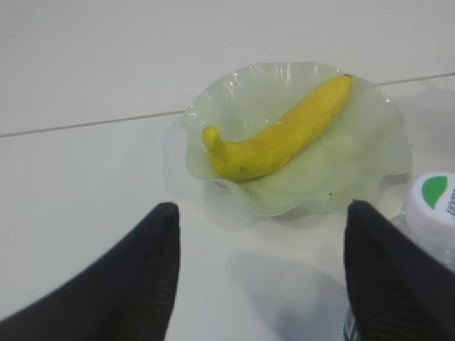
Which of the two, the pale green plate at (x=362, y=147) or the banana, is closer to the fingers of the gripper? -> banana
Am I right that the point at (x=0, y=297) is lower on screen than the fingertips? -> yes
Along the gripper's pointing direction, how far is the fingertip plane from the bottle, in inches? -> 2.1
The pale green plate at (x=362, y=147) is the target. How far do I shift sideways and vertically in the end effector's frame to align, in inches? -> right by 4.2, down by 4.3
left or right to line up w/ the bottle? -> right
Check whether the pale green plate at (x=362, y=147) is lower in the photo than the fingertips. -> no
